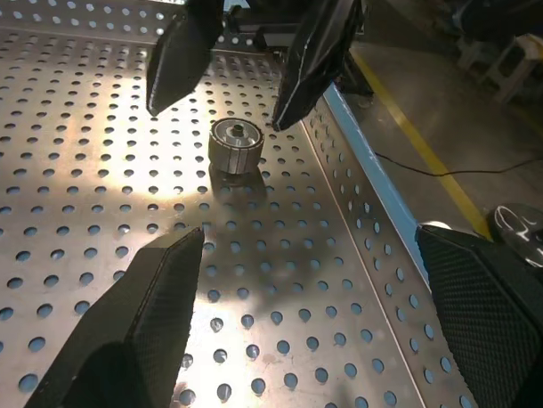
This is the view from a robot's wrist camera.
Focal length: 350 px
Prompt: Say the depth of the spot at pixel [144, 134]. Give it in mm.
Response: Somewhere near 251mm.

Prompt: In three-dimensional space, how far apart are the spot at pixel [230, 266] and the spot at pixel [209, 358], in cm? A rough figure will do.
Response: Just about 5cm.

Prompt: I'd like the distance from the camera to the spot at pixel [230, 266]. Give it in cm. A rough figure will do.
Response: About 19cm from the camera.

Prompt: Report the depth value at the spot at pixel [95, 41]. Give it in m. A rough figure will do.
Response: It's roughly 0.32m from the lens.

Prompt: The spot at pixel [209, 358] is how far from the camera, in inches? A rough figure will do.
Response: Maybe 6in.

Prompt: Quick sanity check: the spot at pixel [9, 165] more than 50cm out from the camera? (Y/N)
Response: N

